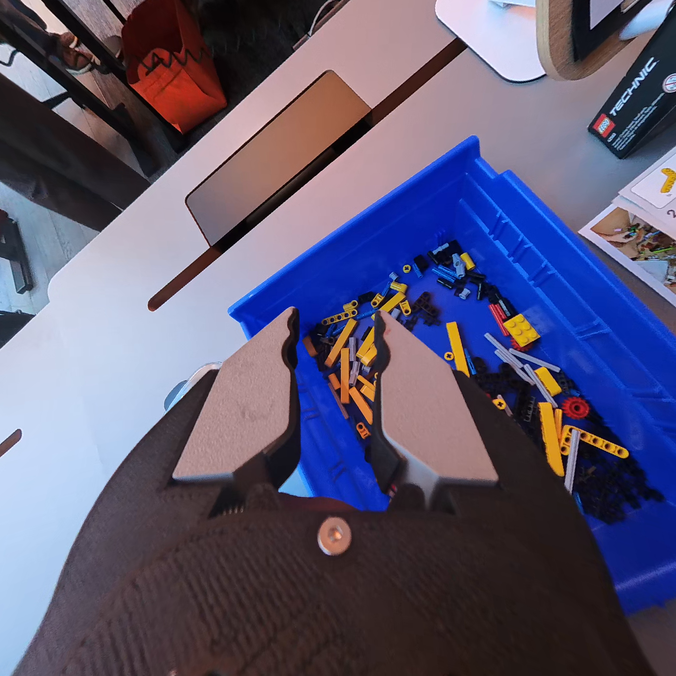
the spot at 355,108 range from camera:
0.338 m.
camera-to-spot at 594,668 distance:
0.037 m.
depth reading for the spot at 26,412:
0.450 m.
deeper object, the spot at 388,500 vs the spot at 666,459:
The spot at 388,500.
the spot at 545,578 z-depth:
0.047 m.
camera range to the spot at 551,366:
0.234 m.
